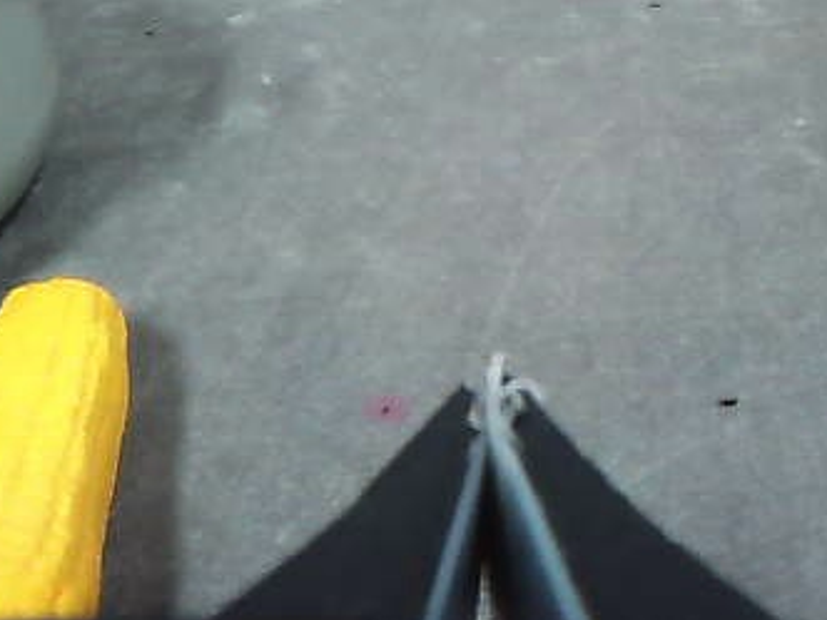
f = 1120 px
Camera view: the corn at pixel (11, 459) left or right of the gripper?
left
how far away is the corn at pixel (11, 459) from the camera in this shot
237mm
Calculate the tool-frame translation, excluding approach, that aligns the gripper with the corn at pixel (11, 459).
left 104mm, down 66mm
